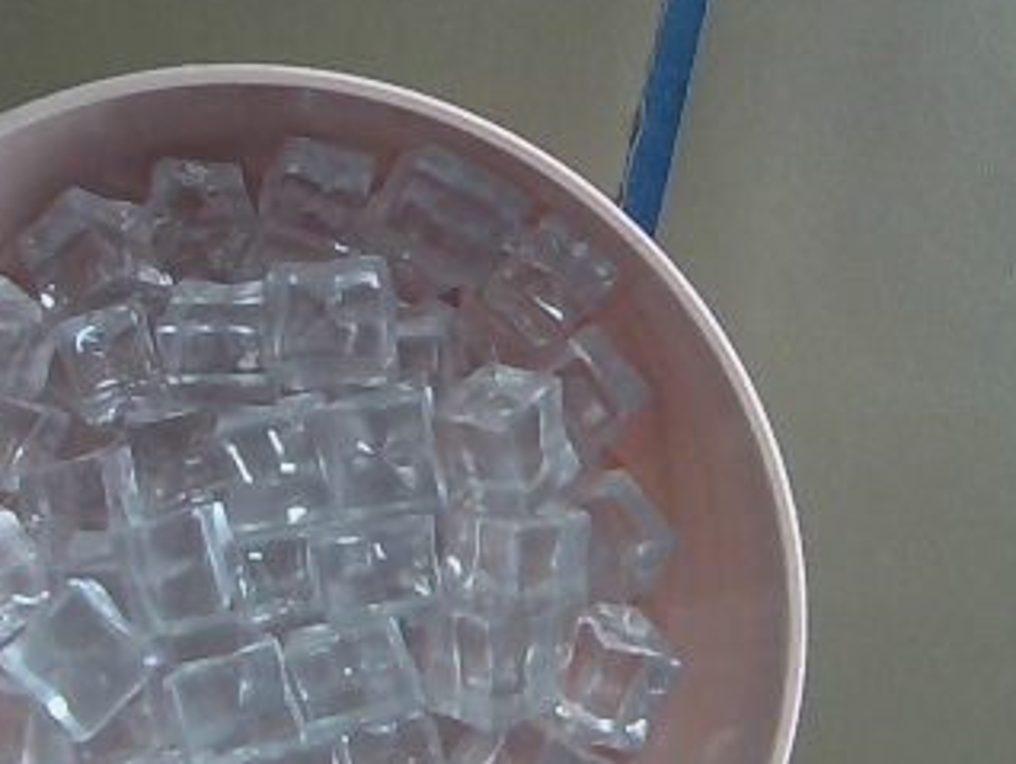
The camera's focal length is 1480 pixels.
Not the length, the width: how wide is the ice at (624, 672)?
2.2 centimeters.

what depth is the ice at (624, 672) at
31.0 centimeters.

